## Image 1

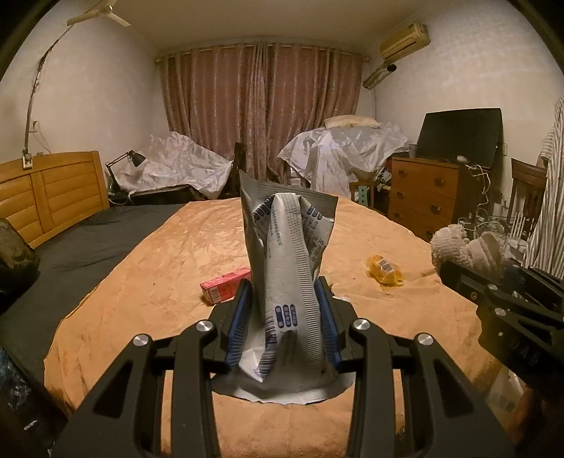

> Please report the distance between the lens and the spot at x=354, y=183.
About 2.09 m
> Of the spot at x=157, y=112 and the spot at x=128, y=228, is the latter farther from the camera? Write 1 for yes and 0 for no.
0
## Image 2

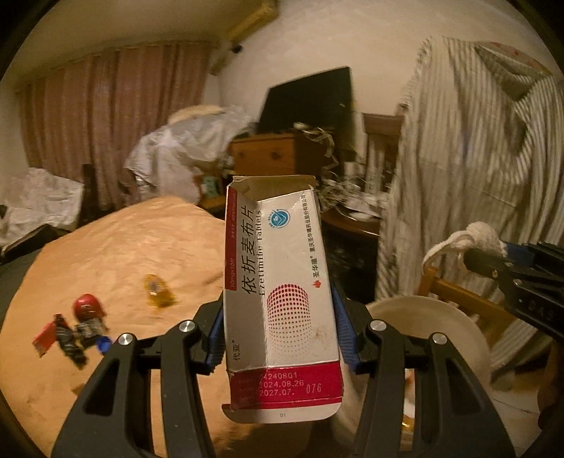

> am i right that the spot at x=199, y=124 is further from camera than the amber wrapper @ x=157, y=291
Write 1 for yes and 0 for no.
1
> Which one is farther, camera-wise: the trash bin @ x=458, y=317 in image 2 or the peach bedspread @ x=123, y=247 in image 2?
The peach bedspread
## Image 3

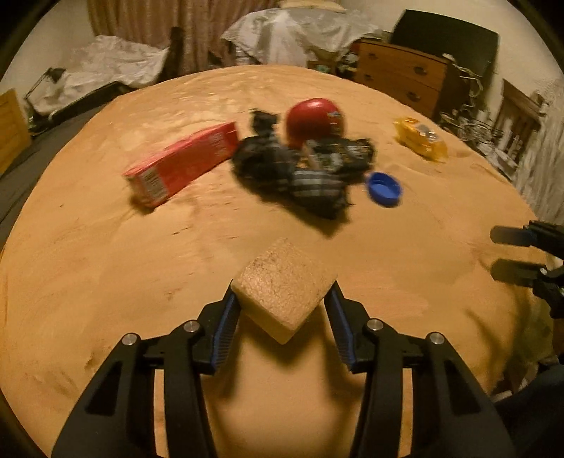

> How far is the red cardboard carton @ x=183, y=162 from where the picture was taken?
About 0.20 m
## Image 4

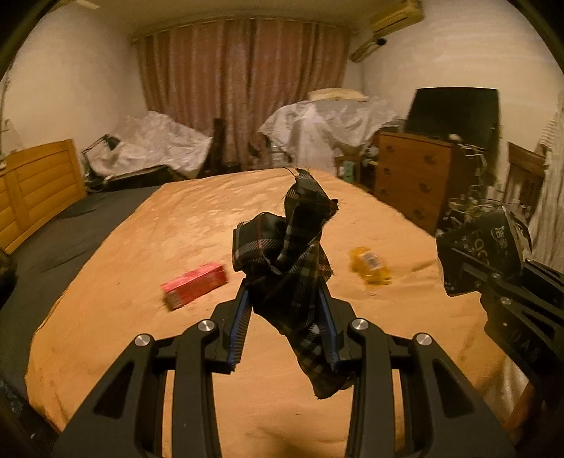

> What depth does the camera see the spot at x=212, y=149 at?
About 2.11 m
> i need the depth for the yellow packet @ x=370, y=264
About 0.41 m
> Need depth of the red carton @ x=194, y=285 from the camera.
About 0.38 m
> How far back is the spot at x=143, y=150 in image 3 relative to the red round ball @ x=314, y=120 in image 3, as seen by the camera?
About 0.06 m
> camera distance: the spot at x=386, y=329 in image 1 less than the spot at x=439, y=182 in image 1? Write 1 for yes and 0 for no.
1
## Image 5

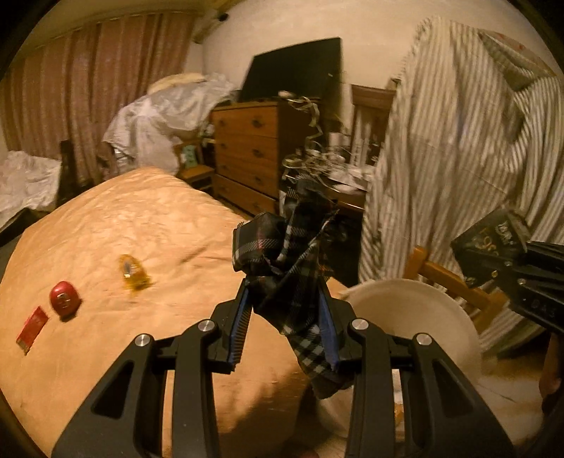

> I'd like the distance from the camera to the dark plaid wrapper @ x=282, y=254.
About 0.10 m
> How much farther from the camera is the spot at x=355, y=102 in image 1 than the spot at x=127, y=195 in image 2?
0.50 m
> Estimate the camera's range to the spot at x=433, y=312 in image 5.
About 0.30 m
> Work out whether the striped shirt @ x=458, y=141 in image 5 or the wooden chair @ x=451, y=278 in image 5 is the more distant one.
The striped shirt
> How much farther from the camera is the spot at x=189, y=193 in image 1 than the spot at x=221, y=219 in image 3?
1.61 m
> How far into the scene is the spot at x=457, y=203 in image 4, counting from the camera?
About 0.96 m
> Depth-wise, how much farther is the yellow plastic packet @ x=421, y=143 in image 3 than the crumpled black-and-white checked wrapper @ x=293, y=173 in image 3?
About 0.09 m
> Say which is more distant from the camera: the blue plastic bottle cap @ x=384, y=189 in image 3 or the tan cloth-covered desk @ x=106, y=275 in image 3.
The blue plastic bottle cap
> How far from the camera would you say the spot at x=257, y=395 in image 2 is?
About 0.08 m
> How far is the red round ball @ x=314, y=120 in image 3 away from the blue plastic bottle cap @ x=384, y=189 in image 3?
About 0.11 m
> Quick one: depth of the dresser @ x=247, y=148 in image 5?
About 1.37 m
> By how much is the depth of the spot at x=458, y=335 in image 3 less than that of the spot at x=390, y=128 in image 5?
0.57 m
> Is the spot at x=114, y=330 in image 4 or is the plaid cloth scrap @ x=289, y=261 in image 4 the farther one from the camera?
The spot at x=114, y=330 in image 4
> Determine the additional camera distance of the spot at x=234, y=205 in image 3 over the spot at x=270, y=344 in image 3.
About 0.07 m
